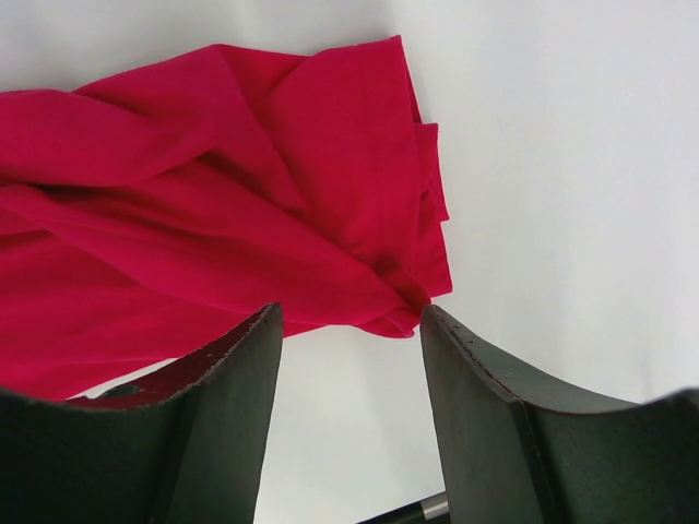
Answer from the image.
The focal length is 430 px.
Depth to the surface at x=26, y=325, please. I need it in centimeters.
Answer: 23.5 cm
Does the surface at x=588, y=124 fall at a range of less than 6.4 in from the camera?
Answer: No
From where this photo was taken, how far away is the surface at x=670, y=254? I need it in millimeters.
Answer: 309 mm
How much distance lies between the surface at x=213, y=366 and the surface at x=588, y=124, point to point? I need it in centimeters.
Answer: 27.4 cm
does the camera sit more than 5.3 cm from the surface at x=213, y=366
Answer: Yes
